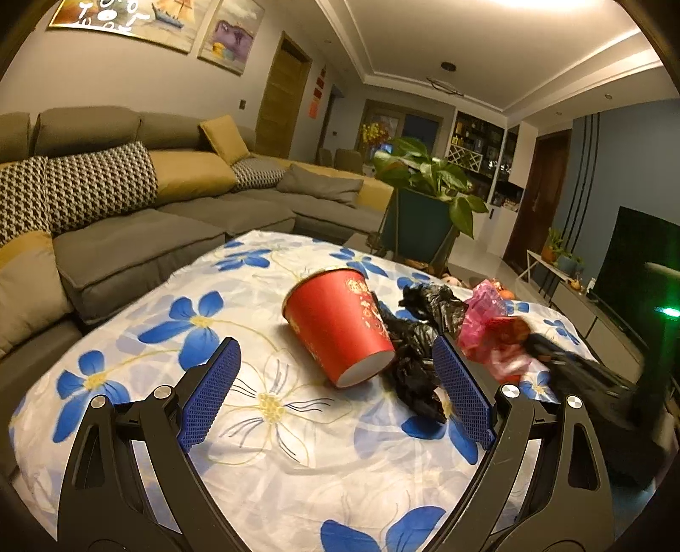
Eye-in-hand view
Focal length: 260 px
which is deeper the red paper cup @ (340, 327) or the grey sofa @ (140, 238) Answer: grey sofa
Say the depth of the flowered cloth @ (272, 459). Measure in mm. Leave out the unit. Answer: 124
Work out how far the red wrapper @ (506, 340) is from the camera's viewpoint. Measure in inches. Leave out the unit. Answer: 7.0
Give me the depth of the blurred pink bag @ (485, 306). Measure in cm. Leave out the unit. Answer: 27.2
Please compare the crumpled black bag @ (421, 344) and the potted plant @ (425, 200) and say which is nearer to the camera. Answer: crumpled black bag
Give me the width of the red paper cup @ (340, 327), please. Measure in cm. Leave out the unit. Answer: 6.4
